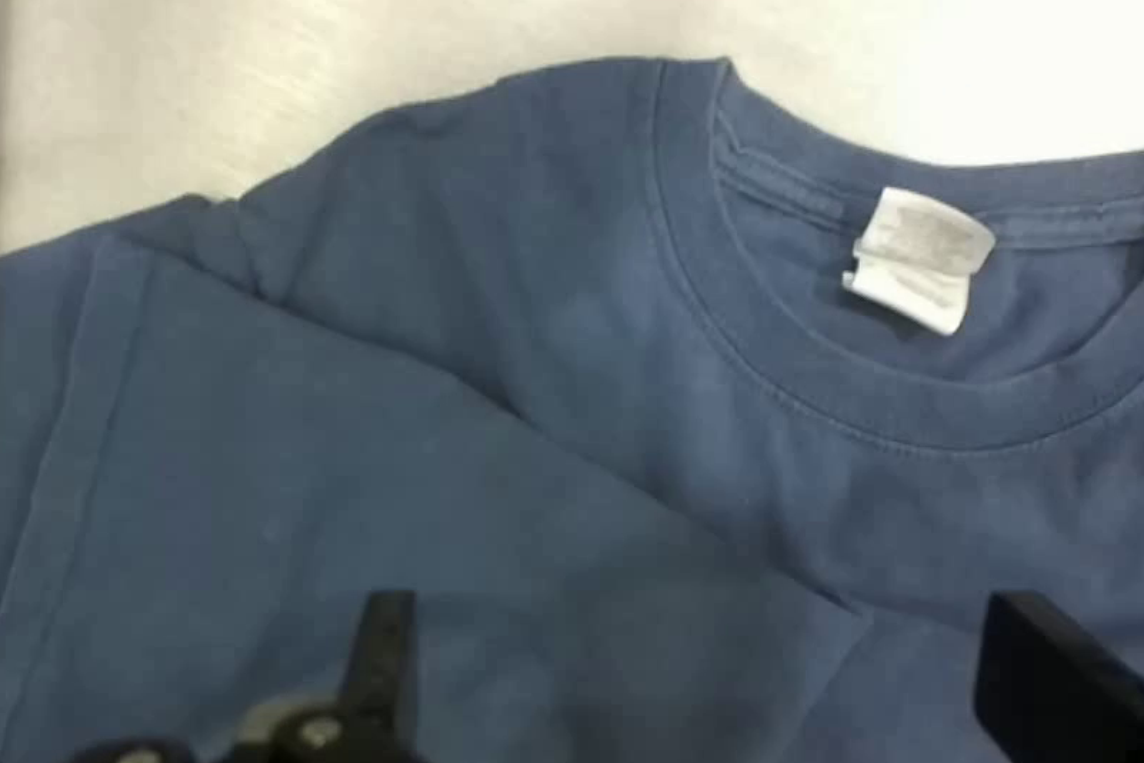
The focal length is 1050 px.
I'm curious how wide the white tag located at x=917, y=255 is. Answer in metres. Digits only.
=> 0.033
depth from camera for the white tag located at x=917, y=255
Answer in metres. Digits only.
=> 0.291
